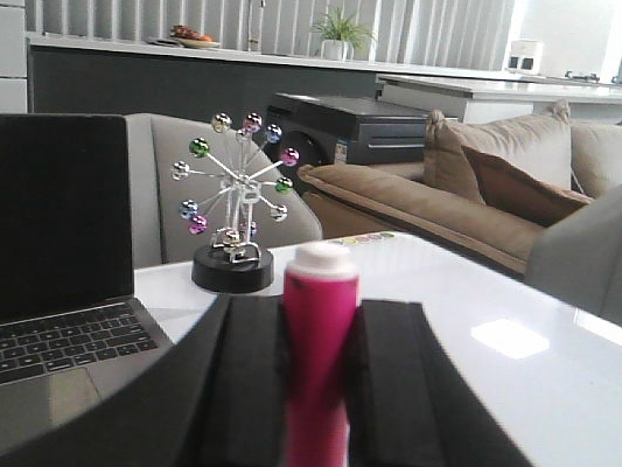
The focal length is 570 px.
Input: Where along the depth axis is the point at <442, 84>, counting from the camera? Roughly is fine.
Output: 226cm
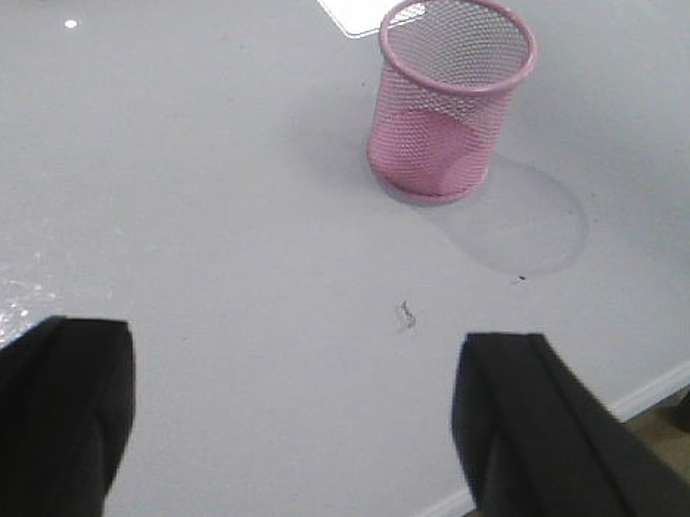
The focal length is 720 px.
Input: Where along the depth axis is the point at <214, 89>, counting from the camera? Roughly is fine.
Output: 51cm
